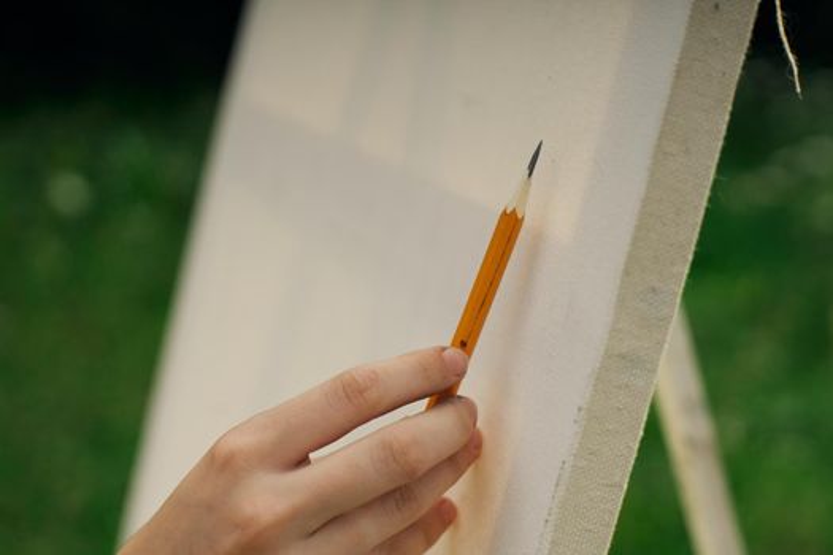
The real-world width of the pencil at [489, 271] is close to 0.7 cm.
The pencil at [489, 271] is at a depth of 61.4 cm.
